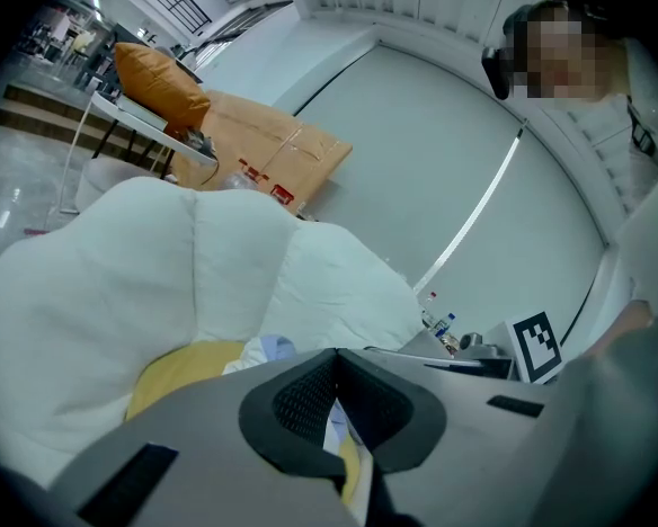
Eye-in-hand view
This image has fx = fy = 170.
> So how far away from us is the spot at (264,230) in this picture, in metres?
It's 0.371 m away.
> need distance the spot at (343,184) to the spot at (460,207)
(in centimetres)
It comes to 93.1 cm.
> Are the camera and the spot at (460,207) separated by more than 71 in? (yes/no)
no
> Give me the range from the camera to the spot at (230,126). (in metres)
1.160 m.
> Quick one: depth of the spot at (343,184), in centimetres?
I'd estimate 126.5 cm.
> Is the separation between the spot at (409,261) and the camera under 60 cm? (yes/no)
no
